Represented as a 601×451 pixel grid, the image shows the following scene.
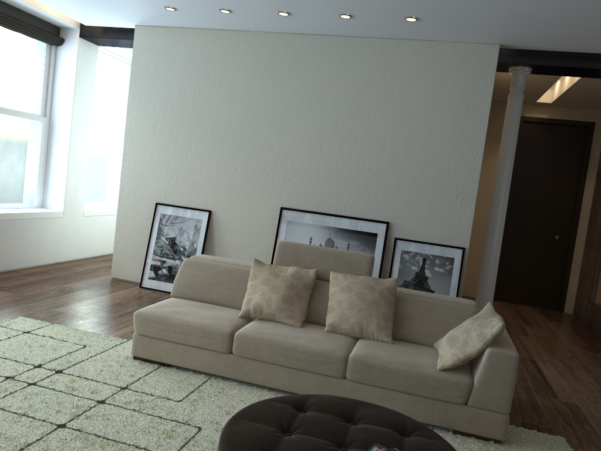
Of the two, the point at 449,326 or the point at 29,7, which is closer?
the point at 449,326

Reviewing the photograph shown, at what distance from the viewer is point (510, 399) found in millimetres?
3086

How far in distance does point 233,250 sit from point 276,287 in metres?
2.08

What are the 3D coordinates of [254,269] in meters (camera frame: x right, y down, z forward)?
(-0.36, 0.34, 4.03)

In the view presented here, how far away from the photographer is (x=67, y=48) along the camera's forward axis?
661 cm

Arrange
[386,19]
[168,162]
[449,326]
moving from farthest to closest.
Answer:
[168,162]
[386,19]
[449,326]

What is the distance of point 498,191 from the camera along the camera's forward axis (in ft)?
18.1

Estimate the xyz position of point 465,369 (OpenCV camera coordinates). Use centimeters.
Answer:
(105, 91, 331)

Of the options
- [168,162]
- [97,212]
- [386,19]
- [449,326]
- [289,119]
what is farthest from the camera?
[97,212]

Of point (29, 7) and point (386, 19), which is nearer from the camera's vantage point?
point (386, 19)

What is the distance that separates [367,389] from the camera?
10.8 feet

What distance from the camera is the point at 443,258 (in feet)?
17.2

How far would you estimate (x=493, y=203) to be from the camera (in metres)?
5.54

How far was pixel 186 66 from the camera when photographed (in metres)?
5.90

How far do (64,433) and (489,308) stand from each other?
2.68 m

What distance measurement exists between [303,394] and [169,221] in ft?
12.4

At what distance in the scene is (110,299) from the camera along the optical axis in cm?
533

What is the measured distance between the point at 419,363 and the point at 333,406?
974mm

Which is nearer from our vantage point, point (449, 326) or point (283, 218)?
point (449, 326)

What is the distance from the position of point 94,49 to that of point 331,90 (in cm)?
347

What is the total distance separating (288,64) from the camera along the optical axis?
5.60m

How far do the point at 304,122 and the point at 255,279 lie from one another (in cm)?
225

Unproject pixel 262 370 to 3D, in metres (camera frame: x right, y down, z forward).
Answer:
(-0.25, 0.97, 3.48)
